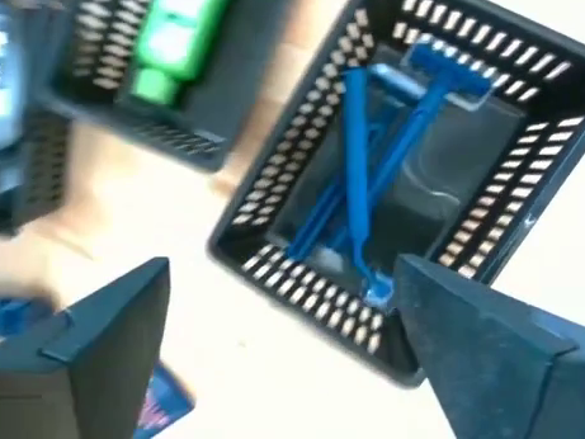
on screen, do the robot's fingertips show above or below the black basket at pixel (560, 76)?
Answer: below
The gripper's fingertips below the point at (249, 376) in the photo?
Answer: no
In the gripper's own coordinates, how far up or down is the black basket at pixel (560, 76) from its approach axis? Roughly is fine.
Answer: 2in up
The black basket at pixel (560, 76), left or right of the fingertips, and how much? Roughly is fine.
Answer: 5in right
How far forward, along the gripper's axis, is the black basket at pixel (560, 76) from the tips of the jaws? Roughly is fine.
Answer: 3in
